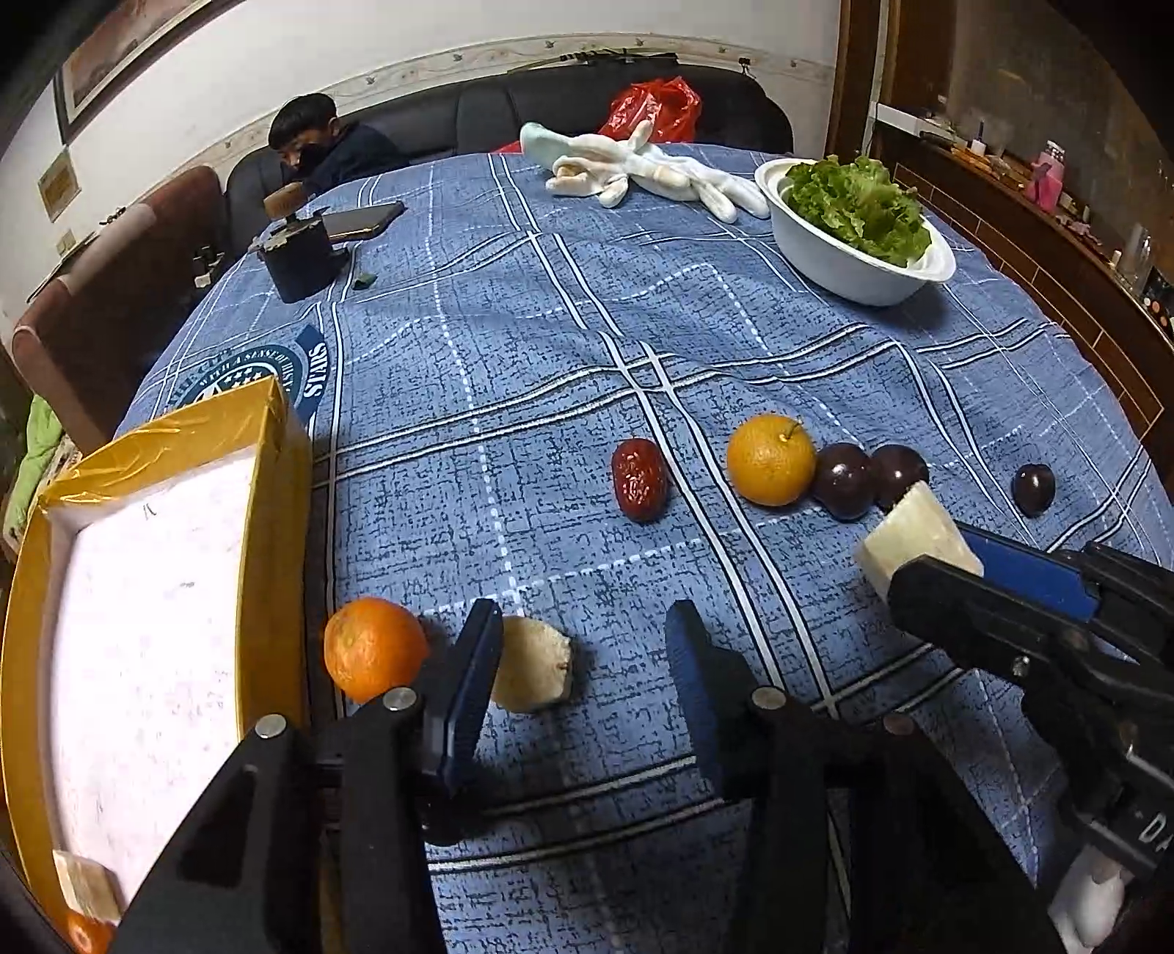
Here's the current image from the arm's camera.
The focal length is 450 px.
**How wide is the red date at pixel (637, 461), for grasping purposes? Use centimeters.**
The physical width of the red date at pixel (637, 461) comes out to 1.9 centimeters.

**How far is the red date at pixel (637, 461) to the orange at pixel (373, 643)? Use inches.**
Measured point to point, the red date at pixel (637, 461) and the orange at pixel (373, 643) are 4.1 inches apart.

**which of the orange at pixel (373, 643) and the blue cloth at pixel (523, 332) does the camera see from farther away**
Of the orange at pixel (373, 643) and the blue cloth at pixel (523, 332), the camera is farther from the blue cloth.

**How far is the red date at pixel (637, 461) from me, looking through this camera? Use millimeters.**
Measured from the camera, the red date at pixel (637, 461) is 155 millimeters away.

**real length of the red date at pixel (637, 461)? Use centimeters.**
Based on the photo, the length of the red date at pixel (637, 461) is estimated at 3.0 centimeters.

